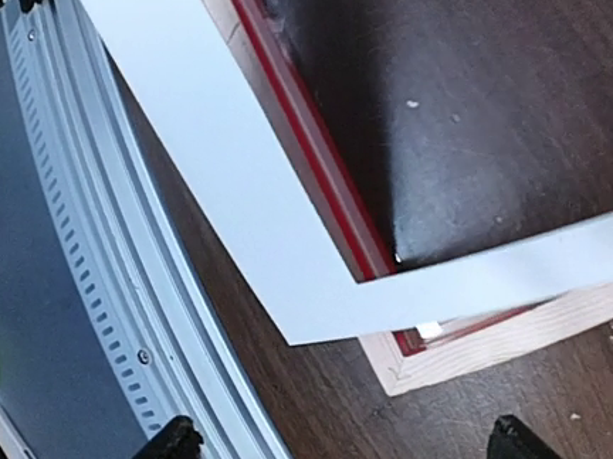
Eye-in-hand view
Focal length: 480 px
How far off is the spot at x=80, y=114 from whoever took this picture (cm)?
31.2 cm.
How far off is the spot at x=443, y=121 from whoever took this picture (cm)?
18.1 cm.
How far off is the spot at x=114, y=377 from whoever took this picture (cm)?
33.5 cm.
How far off is the spot at x=368, y=366 from whoever took this picture (cm)?
22.0 cm.
How far off is the spot at x=294, y=36 from whoever took this picture (cm)?
21.0 cm.
How far off is the spot at x=246, y=155 from whoever took this picture (cm)?
17.4 cm.
